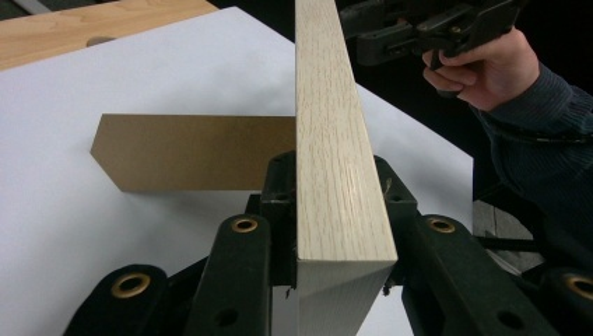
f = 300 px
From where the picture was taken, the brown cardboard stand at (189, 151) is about 22.9 cm away.
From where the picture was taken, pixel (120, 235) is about 22.4 cm away.
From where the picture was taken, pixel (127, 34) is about 41.2 cm away.
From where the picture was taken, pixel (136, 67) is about 34.7 cm away.
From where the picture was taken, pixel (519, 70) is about 27.0 cm away.
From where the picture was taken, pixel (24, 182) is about 22.3 cm away.
